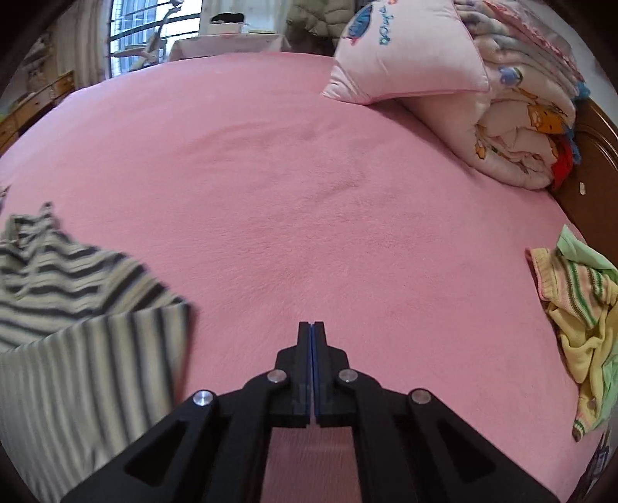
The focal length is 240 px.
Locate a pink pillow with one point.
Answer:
(409, 50)

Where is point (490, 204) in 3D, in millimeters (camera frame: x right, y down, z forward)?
(323, -112, 321)

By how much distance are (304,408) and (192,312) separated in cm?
10.0

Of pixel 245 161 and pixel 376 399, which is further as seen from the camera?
pixel 245 161

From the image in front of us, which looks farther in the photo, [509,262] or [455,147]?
[455,147]

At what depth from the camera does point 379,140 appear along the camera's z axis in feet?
1.090

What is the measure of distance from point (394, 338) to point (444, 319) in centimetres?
5.5

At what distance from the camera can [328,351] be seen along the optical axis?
9.6 centimetres

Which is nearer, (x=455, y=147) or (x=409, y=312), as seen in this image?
(x=409, y=312)

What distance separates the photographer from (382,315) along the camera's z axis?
16.1 centimetres

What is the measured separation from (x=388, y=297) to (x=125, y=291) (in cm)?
18.8

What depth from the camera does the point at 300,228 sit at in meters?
0.191

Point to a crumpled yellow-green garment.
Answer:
[579,325]

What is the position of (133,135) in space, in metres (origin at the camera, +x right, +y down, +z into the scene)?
(-0.263, -0.195, 0.237)

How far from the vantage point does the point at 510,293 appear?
20.7 cm

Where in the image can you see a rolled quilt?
(517,128)

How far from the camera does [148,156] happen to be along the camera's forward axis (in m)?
0.211

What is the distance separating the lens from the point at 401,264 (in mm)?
192

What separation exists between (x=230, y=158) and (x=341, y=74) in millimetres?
407

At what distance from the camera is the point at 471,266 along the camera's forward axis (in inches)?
8.41
